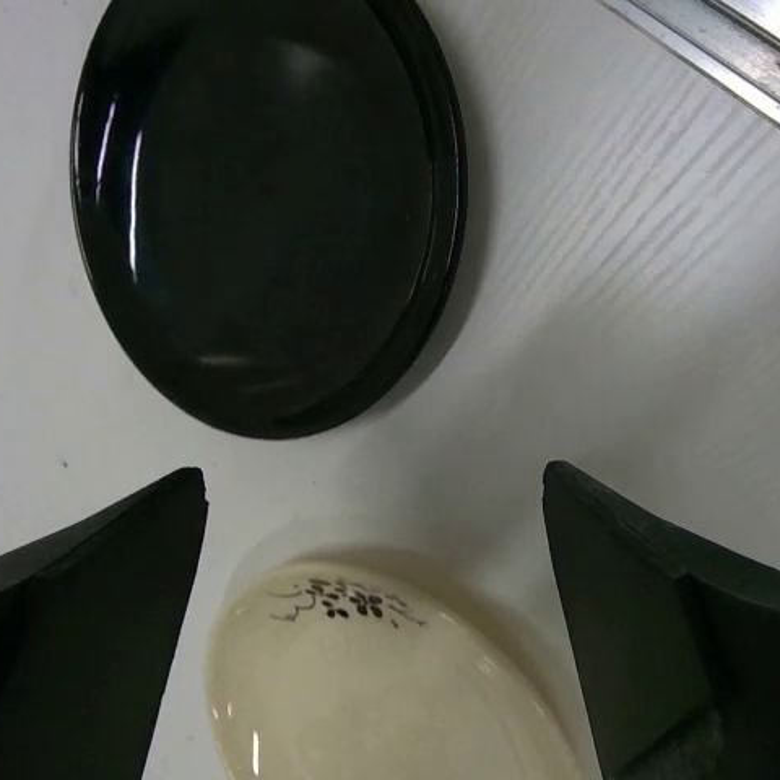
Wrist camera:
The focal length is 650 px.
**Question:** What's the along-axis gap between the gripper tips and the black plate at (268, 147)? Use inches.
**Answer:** 4

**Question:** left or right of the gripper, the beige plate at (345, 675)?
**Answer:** left

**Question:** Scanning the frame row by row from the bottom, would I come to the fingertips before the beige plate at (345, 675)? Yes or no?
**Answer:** no

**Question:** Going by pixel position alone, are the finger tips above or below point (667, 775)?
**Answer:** above

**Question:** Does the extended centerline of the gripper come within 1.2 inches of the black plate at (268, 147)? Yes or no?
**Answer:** no

